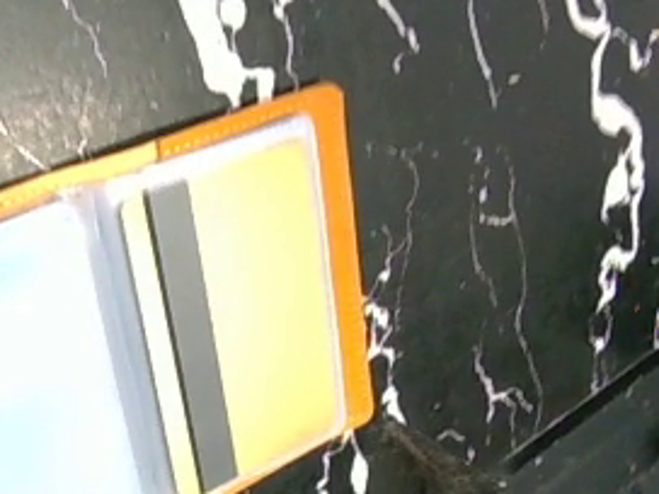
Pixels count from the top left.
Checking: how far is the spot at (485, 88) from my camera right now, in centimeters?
30.1 cm
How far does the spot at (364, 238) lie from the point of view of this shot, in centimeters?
28.2 cm
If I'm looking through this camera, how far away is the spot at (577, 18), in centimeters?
32.1 cm
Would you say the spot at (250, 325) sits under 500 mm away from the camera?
Yes
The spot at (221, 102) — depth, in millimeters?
240 mm
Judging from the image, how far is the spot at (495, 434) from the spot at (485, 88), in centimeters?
12.3 cm
